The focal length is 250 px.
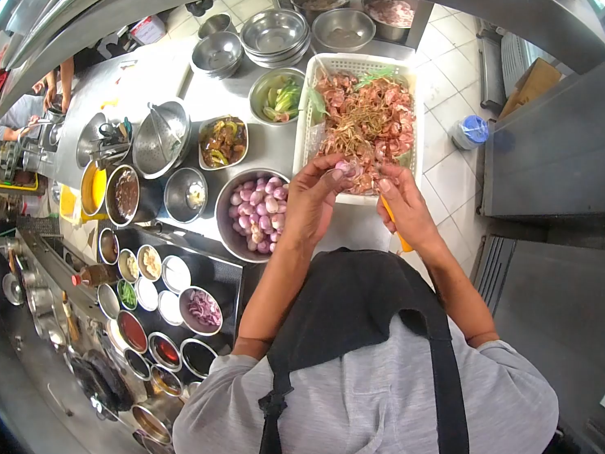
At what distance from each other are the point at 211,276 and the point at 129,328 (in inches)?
18.71

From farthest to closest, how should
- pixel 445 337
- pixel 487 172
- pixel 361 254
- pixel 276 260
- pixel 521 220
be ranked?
pixel 487 172 > pixel 521 220 > pixel 361 254 > pixel 276 260 > pixel 445 337

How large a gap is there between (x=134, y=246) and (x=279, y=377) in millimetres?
870

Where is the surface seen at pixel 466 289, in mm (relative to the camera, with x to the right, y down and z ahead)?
(259, 106, 331)

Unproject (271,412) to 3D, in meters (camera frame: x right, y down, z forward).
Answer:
(-0.032, 0.173, 0.185)

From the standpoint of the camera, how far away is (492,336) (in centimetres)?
30.2

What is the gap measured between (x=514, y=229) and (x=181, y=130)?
1536 millimetres

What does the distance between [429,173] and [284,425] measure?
1504mm

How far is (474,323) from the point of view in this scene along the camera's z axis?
1.066 ft

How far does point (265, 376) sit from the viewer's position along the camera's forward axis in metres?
0.245

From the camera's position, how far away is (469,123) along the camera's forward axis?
106.5cm

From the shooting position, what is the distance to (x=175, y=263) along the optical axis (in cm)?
71.0

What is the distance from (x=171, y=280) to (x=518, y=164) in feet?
5.156

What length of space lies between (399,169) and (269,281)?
27.6 centimetres

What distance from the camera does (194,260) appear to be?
783mm

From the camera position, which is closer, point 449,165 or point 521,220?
point 521,220

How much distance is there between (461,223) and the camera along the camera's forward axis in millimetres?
1315

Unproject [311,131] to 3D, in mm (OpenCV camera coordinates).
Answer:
(18, -205, 511)

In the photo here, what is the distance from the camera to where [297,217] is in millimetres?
372

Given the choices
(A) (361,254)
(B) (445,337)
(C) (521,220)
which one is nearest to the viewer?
(B) (445,337)

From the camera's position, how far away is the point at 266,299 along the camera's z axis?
40.9cm

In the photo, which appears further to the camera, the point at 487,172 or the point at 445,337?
the point at 487,172

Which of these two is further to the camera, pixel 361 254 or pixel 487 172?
pixel 487 172
